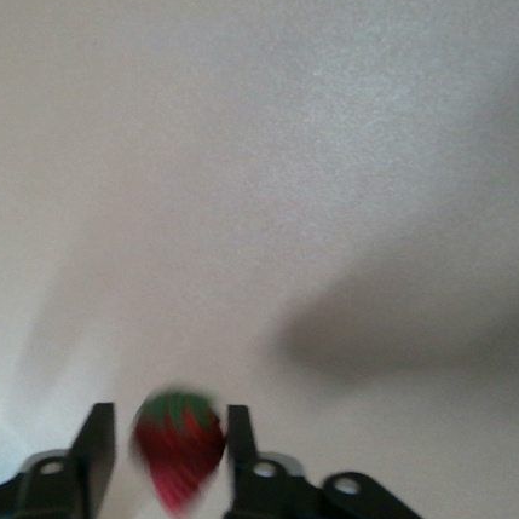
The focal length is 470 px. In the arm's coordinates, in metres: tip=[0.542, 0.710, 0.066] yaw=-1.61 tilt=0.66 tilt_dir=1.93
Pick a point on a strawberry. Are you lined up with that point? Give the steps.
Strawberry: pixel (179, 439)
Where the gripper would land if lowered vertically: (171, 431)
Error right in the image ≈ 0.013 m
Error up in the image ≈ 0.012 m
Image right, in the arm's axes = (cos(yaw), sin(yaw)) = (cos(-1.61), sin(-1.61)) = (-0.039, -0.999)
Image up, in the arm's axes = (-sin(yaw), cos(yaw)) = (0.999, -0.039)
Move = error right * image right + error up * image up = 0.013 * (-0.039, -0.999) + 0.012 * (0.999, -0.039) = (0.011, -0.013) m
Goal = tip + move = (0.542, 0.710) + (0.011, -0.013) = (0.553, 0.697) m
Distance to move = sqrt(0.011^2 + (-0.013)^2) = 0.017 m
Lined up (within 0.02 m)? 0.017 < 0.02, so yes
